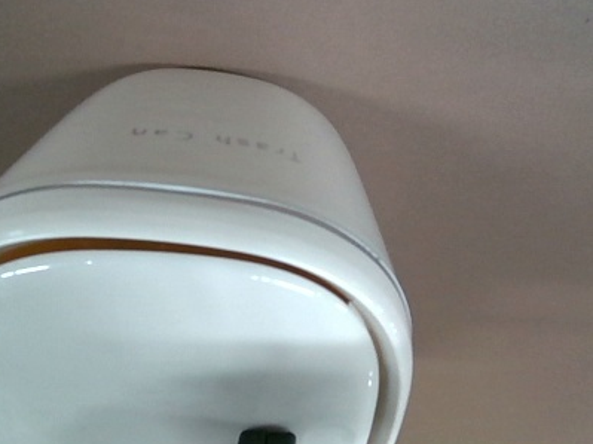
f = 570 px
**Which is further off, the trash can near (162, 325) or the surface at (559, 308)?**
The surface at (559, 308).

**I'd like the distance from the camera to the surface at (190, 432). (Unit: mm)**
Approx. 149 mm.

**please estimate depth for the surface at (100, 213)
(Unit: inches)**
Approx. 5.0 in.

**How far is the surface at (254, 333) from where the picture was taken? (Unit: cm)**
Approx. 13.4 cm.

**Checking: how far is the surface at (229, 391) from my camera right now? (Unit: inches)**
Approx. 5.6 in.

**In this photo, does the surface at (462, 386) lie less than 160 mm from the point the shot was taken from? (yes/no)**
No.

